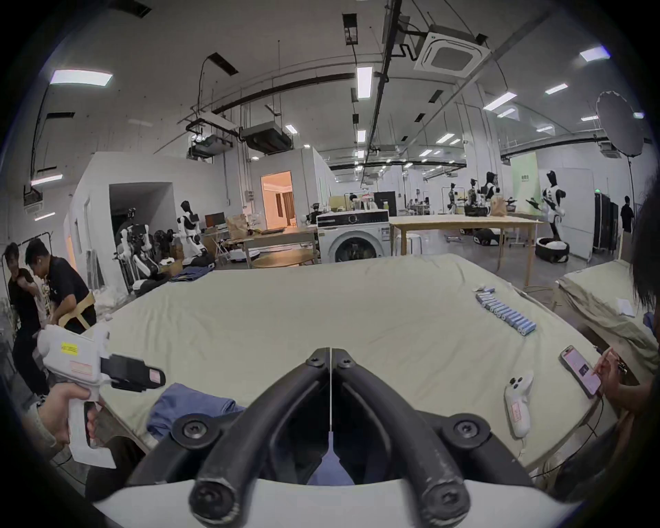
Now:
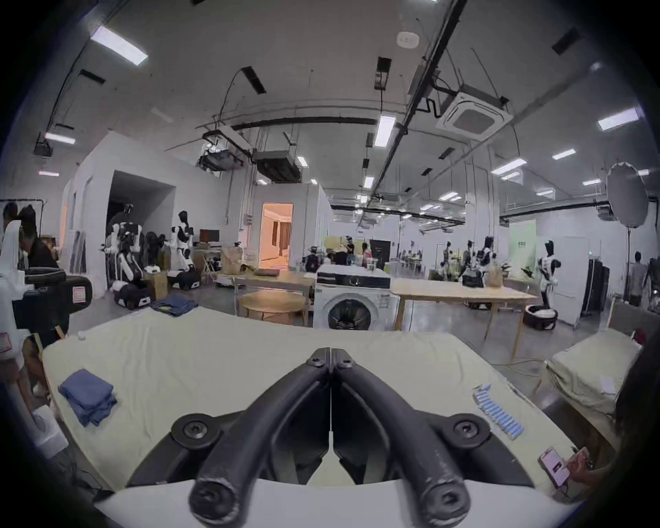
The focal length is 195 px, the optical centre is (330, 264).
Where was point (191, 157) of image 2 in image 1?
[180, 151]
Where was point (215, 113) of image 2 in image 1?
[193, 105]
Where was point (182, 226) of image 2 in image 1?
[186, 215]
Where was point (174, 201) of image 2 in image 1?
[174, 196]
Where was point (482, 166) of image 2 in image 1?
[474, 104]
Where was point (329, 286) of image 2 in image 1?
[331, 228]
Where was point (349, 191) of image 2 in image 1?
[344, 149]
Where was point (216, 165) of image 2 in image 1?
[206, 152]
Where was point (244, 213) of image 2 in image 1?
[244, 190]
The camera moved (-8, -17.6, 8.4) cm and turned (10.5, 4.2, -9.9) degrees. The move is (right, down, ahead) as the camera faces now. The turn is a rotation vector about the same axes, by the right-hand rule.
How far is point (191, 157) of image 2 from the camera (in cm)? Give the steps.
Match in image 1: (180, 151)
Lens distortion: too large to triangulate
Depth by eye ≈ 456.4 cm
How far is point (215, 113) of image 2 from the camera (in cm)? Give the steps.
Match in image 1: (193, 105)
Lens distortion: too large to triangulate
Depth by eye ≈ 428.9 cm
